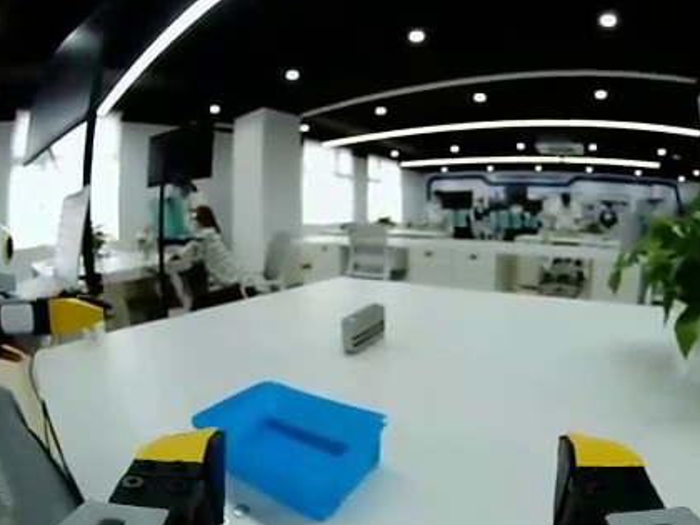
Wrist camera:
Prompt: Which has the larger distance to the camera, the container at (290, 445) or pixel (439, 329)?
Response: Pixel (439, 329) is further.

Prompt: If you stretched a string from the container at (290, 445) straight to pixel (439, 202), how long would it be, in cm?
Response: It comes to 512 centimeters.

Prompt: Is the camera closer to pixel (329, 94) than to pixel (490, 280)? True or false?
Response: false

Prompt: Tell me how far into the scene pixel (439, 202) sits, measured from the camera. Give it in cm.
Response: Estimated at 515 centimeters.

